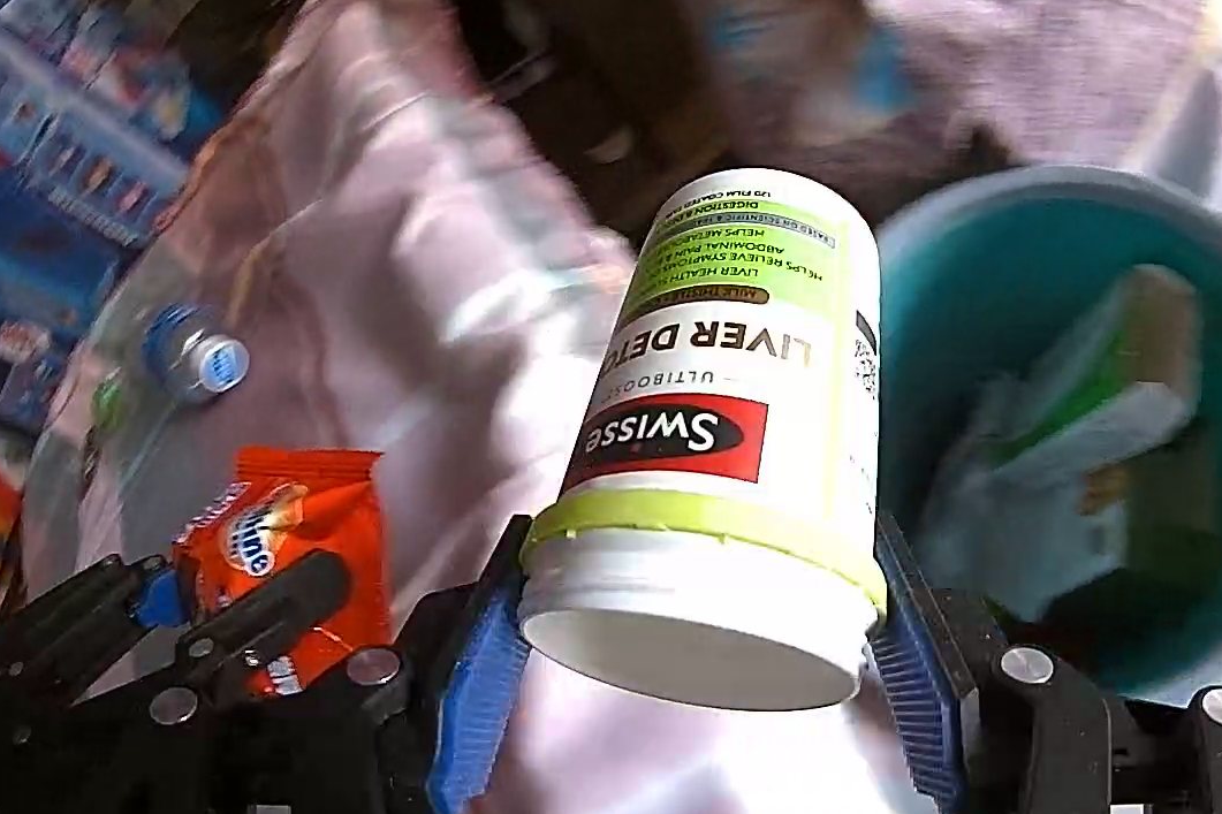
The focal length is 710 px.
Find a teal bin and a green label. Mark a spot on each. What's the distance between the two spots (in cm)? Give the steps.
Teal bin: at (996, 264), depth ≈ 32.6 cm
Green label: at (721, 248), depth ≈ 11.7 cm
Difference in the image plane ≈ 14.5 cm
Depth difference = 32.6 − 11.7 = 20.9 cm
Straight-line distance = √(difference in the image plane² + depth difference²) = √(14.5² + 20.9²) = 25.4 cm
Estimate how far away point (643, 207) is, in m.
0.773
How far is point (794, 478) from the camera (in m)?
0.090
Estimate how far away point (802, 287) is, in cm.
11.1
